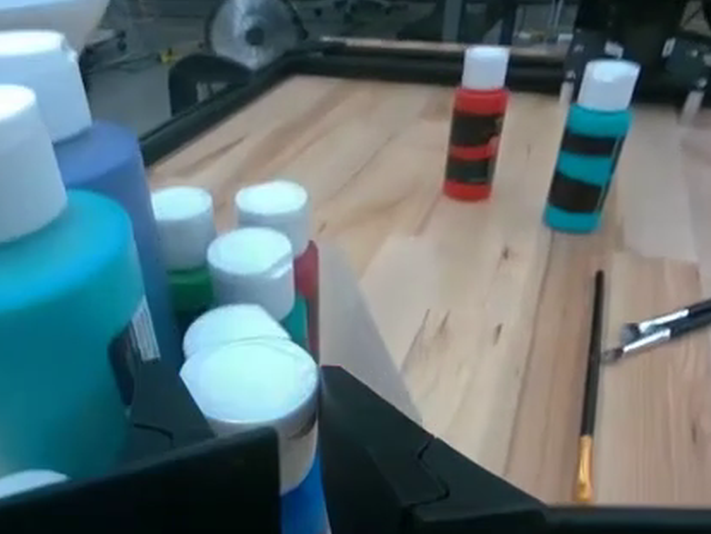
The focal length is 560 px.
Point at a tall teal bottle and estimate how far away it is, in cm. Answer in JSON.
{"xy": [14, 291], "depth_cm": 9.9}
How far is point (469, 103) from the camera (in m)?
0.360
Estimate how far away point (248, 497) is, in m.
0.062
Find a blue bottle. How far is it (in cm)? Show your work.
Pixel: (598, 124)
Edges: (564, 230), (618, 60)
Apparent size = sqrt((618 - 564)**2 + (230 - 60)**2) = 178 px
True size ~ 10.1 cm
Depth = focal length * true size / apparent size = 560 * 10.1 / 178 = 31.8 cm
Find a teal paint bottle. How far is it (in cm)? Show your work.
Pixel: (249, 254)
Edges: (216, 302), (294, 282)
Apparent size = sqrt((294 - 216)**2 + (302 - 282)**2) = 81 px
True size ~ 2.5 cm
Depth = focal length * true size / apparent size = 560 * 2.5 / 81 = 17.3 cm
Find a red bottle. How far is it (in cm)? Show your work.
Pixel: (483, 93)
Edges: (468, 199), (487, 47)
Apparent size = sqrt((487 - 468)**2 + (199 - 47)**2) = 153 px
True size ~ 9.9 cm
Depth = focal length * true size / apparent size = 560 * 9.9 / 153 = 36.2 cm
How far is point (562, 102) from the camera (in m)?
0.544
